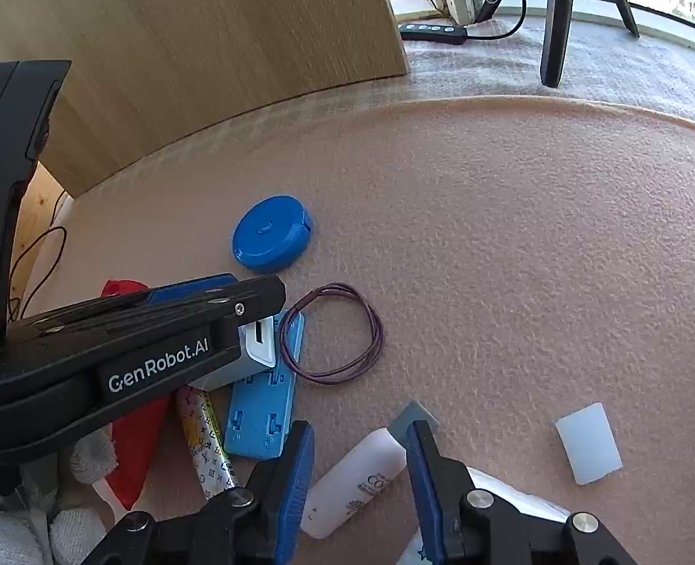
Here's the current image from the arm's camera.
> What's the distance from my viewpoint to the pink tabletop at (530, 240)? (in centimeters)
15.6
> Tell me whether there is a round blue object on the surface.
Yes, there is.
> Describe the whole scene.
A black gripper with two blue-lined fingers reaches over a pinkish-tan, cloth-like surface holding various small items. Among them are a round blue object, a looped dark cord, a light blue plastic piece, a pale bottle and a small white block. A wood-grain panel stands at the upper left, and a black power strip lies beyond the surface near the top.
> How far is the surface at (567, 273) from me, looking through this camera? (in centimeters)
14.2
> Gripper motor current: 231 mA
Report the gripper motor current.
The gripper motor current is 231 mA.
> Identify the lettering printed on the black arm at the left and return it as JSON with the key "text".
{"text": "GenRobot.AI"}
